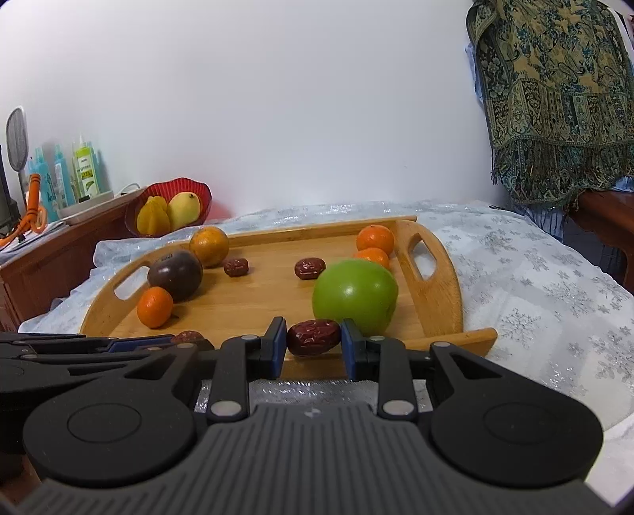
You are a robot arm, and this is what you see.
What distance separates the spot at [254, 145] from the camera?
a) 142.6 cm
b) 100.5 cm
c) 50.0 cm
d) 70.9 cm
d
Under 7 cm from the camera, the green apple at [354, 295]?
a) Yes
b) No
b
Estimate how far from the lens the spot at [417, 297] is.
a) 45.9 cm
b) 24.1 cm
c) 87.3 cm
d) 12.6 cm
b
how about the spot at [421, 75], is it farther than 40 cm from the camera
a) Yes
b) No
a
